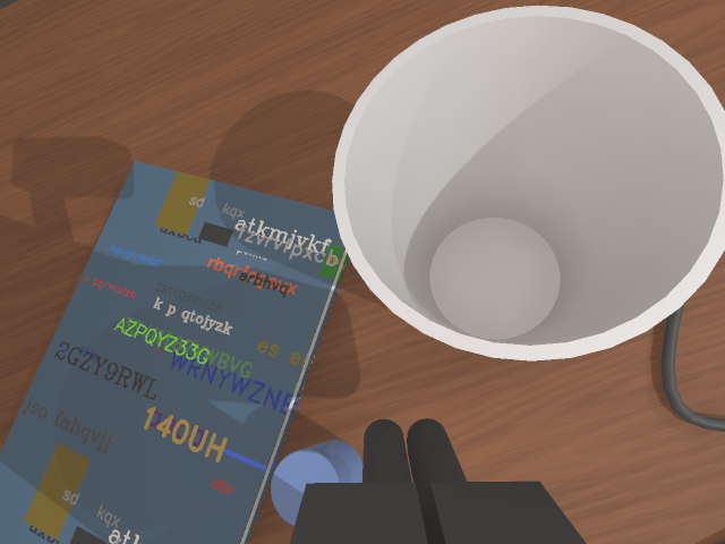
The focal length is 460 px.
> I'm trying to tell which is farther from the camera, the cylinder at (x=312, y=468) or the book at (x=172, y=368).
It's the book.
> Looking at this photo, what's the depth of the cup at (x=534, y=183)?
Looks like 16.8 cm.
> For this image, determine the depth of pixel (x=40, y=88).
Looks like 28.6 cm.
